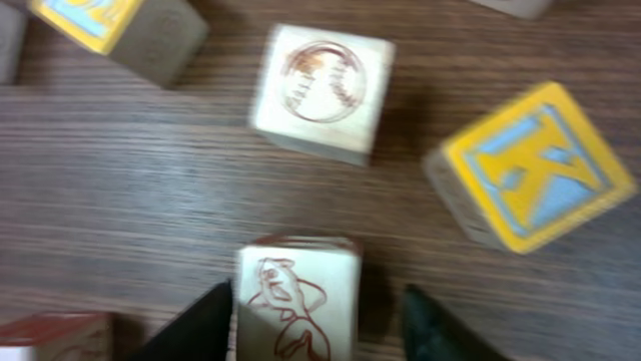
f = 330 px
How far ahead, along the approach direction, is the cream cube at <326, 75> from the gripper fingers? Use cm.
1.4
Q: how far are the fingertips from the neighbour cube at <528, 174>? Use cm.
6.4
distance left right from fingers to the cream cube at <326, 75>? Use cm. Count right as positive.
0.2
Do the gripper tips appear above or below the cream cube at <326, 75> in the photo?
below
